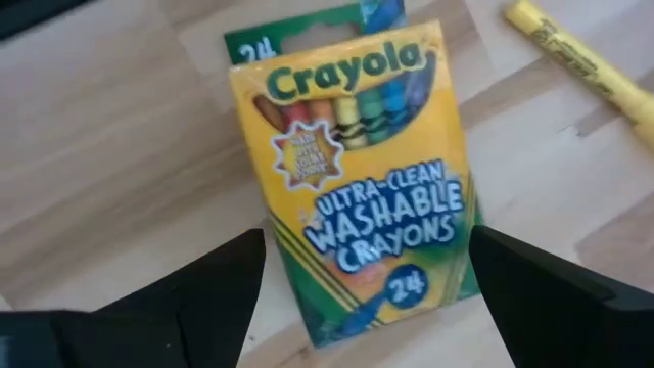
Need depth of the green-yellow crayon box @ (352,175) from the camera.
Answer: 10.1 centimeters
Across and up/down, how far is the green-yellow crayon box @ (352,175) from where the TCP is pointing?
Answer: 0.3 centimeters left, 2.3 centimeters up
